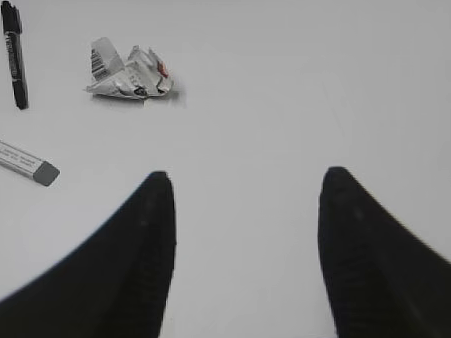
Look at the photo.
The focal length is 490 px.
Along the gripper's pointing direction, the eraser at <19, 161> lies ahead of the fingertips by 219 millimeters.
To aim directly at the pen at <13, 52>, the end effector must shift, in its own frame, down.
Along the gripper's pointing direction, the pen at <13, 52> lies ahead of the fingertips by 320 millimeters.
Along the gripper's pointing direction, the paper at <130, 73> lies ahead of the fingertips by 289 millimeters.
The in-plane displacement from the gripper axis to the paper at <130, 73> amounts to 95 millimeters left and 72 millimeters down.
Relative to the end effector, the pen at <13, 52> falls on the left.
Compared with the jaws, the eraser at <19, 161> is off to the left.
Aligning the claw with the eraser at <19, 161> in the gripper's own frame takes 166 millimeters left and 114 millimeters down.
